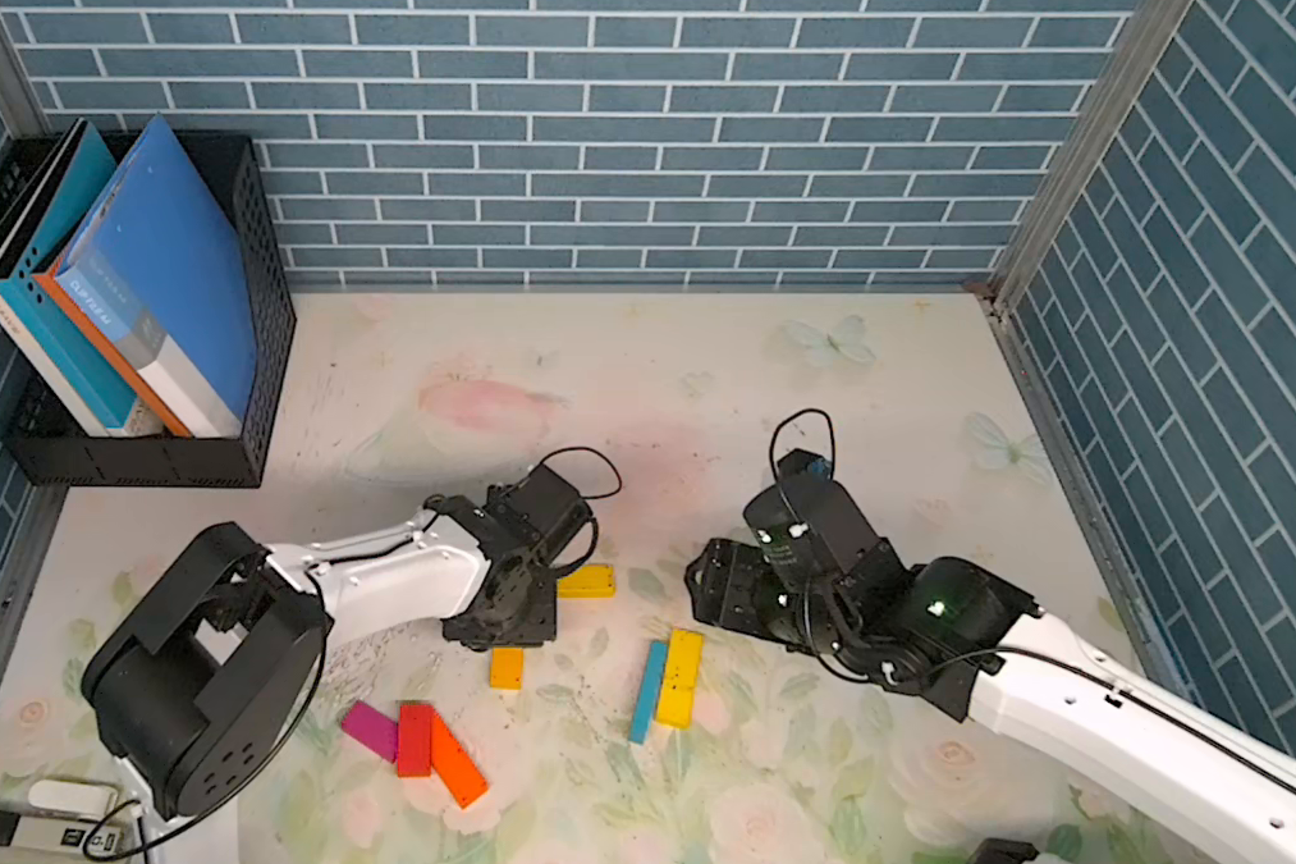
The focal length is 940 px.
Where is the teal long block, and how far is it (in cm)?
(653, 675), 88.2 cm
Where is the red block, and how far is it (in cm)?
(416, 745), 84.3 cm
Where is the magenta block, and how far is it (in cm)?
(361, 723), 87.2 cm
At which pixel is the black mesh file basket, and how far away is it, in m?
(46, 435), 1.053 m
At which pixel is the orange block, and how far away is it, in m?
(454, 767), 0.851 m
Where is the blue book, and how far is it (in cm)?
(164, 250), 97.9 cm
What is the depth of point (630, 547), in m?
1.00
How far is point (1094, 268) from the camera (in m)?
1.10
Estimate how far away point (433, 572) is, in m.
0.62
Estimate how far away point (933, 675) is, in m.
0.54
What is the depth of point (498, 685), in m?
0.91
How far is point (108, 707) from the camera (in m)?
0.50
